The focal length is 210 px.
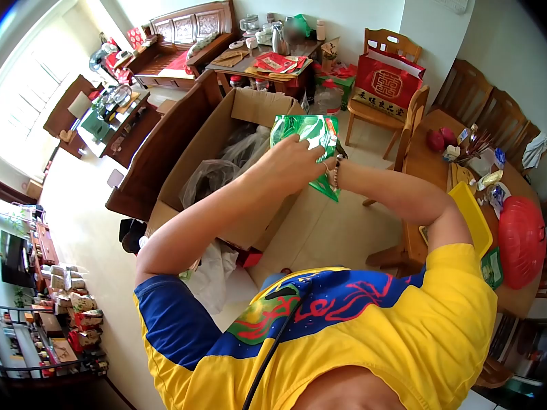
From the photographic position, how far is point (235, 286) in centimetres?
111.6

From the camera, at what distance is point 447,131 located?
0.669 metres

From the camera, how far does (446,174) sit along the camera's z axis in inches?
27.85

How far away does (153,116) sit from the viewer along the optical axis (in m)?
1.835

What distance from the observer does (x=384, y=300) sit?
261 mm

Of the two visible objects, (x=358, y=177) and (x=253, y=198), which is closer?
(x=253, y=198)

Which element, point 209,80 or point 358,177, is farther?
point 209,80

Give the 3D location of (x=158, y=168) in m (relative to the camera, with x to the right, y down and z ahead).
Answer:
(-0.505, -0.164, 0.814)

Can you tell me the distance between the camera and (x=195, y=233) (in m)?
0.277

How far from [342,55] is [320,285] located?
6.258 ft

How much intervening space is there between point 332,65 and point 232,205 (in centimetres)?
178.3

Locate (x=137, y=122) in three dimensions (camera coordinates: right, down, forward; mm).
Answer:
(-1484, -907, 1811)

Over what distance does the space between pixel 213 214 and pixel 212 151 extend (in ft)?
2.729

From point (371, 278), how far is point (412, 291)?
122 millimetres

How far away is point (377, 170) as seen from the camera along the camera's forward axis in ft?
1.056

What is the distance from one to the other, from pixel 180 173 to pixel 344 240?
3.752 ft

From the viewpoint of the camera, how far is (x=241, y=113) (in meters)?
0.967

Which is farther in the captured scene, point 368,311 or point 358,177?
point 358,177

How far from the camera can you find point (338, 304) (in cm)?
28.1

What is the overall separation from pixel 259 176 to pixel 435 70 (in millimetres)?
1624

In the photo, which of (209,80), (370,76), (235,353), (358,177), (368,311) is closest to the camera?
(235,353)

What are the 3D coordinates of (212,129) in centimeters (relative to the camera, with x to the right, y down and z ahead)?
(-28.8, -36.0, 92.2)

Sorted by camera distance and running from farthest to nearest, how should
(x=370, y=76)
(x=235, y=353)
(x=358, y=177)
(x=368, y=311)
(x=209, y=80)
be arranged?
(x=370, y=76) > (x=209, y=80) > (x=358, y=177) > (x=368, y=311) > (x=235, y=353)
